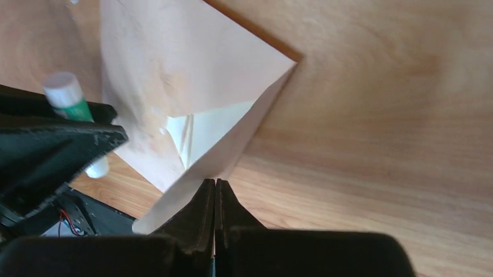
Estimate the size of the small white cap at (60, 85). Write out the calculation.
Physical size ~ 2.2 cm
Edges: (55, 72), (69, 106)
Size in pixels = sqrt((69 - 55)**2 + (106 - 72)**2) = 37 px
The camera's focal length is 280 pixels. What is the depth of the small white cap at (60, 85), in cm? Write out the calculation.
Depth = focal length * physical size / size in pixels = 280 * 2.2 / 37 = 16.6 cm
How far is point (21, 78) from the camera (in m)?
0.28
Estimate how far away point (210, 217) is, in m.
0.09
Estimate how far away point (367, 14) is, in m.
0.09
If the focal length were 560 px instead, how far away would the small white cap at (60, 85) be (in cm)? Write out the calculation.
Depth = focal length * physical size / size in pixels = 560 * 2.2 / 37 = 33.3 cm
